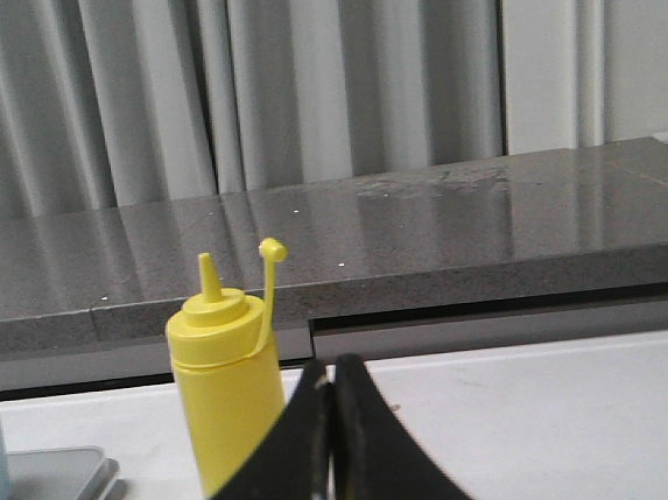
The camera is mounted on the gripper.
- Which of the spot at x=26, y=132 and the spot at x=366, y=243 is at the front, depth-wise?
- The spot at x=366, y=243
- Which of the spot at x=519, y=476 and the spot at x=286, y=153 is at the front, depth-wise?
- The spot at x=519, y=476
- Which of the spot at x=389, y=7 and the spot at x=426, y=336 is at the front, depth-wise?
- The spot at x=426, y=336
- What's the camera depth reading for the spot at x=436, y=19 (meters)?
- 1.10 m
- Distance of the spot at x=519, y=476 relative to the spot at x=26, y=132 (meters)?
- 1.14 m
